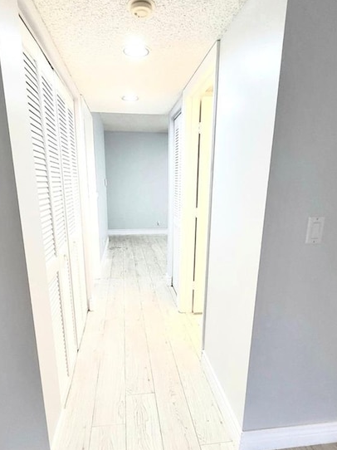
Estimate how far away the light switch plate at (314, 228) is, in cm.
112.2
